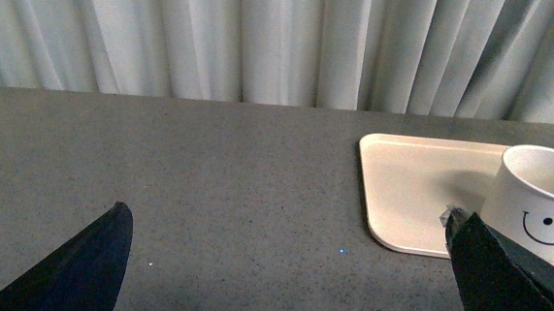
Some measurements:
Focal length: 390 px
Prompt: Gripper needs to go left or right to reach the mug?
Response: right

Prompt: What's the approach distance from the fingertips to the mug, in mm? Digits only.
Response: 210

